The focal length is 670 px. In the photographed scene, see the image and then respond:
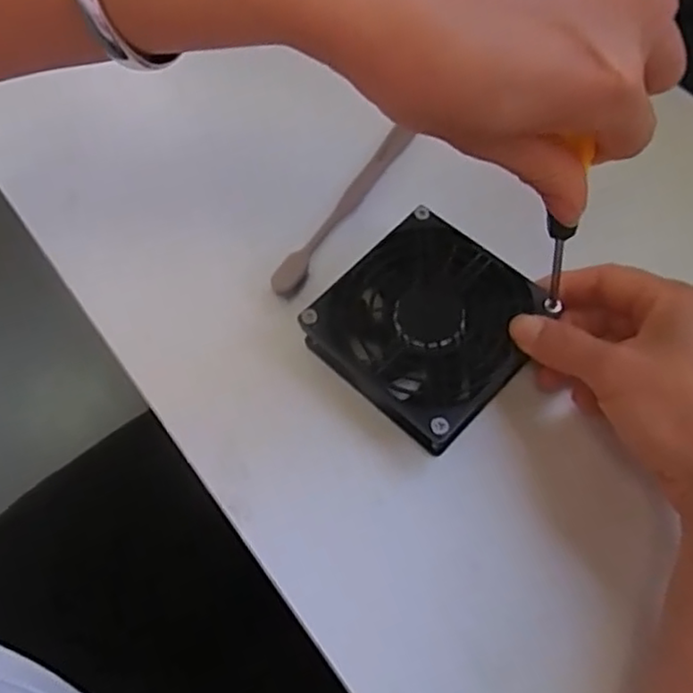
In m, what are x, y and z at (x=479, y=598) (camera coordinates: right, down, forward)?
(0.058, 0.111, 0.293)

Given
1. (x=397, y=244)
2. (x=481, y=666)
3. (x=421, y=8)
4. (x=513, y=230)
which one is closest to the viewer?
(x=421, y=8)

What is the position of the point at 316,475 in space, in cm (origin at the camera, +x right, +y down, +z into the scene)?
(-1.4, 6.2, 32.1)

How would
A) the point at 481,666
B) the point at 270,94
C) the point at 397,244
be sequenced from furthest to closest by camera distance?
the point at 270,94 → the point at 397,244 → the point at 481,666

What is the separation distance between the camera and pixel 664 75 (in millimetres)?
215

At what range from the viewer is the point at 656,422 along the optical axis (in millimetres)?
247

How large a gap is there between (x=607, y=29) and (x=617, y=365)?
124 millimetres

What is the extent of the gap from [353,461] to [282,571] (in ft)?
0.20

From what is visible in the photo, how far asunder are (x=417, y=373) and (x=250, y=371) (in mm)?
92

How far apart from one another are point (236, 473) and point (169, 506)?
0.737 ft

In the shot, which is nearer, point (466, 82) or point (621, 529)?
point (466, 82)

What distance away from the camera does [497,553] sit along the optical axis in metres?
0.30

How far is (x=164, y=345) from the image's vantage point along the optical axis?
35.6 cm

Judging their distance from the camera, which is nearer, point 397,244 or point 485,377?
point 485,377

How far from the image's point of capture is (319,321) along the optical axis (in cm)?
32.5

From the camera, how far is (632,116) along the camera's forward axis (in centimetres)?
20.4

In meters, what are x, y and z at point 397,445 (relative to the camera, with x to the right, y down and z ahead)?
(0.025, 0.048, 0.324)

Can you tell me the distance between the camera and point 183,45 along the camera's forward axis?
0.696 ft

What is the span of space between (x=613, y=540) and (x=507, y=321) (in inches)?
4.26

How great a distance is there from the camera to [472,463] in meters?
0.32

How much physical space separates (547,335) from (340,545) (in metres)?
0.13

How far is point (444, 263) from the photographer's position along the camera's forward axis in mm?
336
